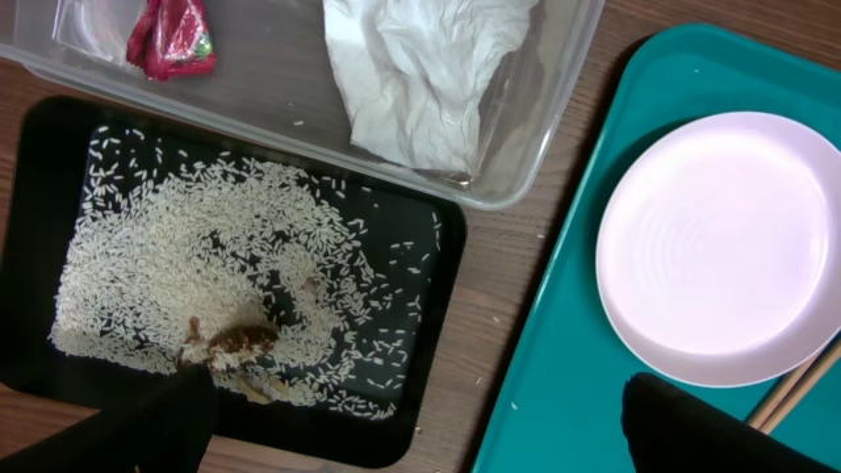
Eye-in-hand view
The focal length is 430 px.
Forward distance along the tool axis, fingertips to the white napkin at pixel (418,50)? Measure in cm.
Something like 20.8 centimetres.
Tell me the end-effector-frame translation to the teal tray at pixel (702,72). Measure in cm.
Using the gripper's own axes, the move from the fingertips to the teal tray at pixel (702,72) is 19.3 centimetres to the right, 4.6 centimetres up and 24.2 centimetres forward.
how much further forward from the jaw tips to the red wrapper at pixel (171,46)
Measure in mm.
The red wrapper at pixel (171,46) is 215 millimetres ahead.
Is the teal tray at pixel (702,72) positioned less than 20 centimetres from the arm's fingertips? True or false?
False.
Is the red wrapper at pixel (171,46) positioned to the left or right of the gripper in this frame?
My answer: left.
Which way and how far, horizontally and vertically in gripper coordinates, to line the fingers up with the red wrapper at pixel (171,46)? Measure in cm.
To center the red wrapper at pixel (171,46) on the tool axis, the gripper moves 15.4 centimetres to the left and 6.3 centimetres up.
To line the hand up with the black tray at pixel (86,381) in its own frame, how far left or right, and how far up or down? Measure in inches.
In the gripper frame, pointing the fingers straight at the black tray at pixel (86,381) calls for a shift of 9.5 inches to the left and 6.1 inches down.
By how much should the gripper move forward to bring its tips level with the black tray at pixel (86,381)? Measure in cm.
15.6 centimetres.
